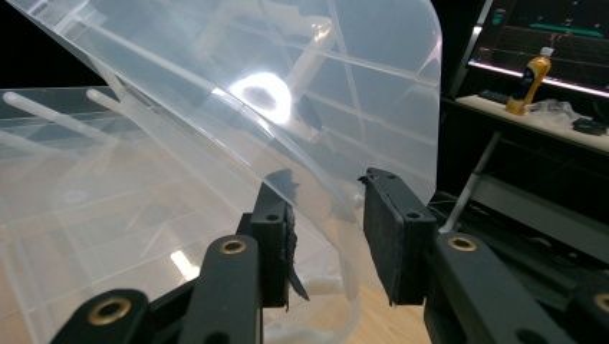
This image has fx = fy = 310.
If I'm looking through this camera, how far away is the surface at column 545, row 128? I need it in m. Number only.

0.95

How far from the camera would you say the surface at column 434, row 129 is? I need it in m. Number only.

0.18

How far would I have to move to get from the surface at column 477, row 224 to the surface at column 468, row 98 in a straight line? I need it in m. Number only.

0.90

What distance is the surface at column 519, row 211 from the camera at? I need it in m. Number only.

1.44

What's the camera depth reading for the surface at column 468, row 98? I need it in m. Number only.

1.22

